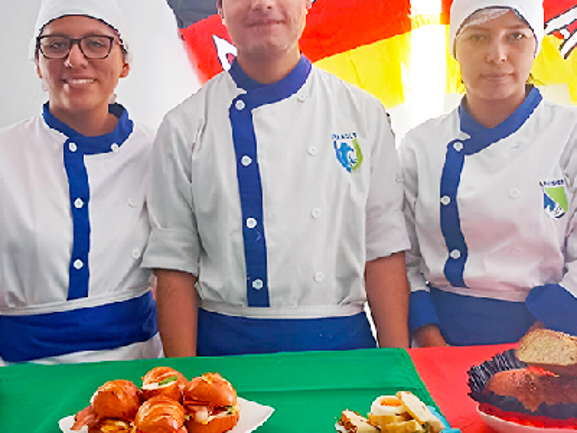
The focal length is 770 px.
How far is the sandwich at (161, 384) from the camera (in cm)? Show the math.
Opposite edges: (142, 382), (187, 382)
True size ≈ 7.0 cm
Size in pixels = 187 - 142 = 45 px
Distance from the camera = focal length · true size / size in pixels = 770 · 7.0 / 45 = 119.8 cm
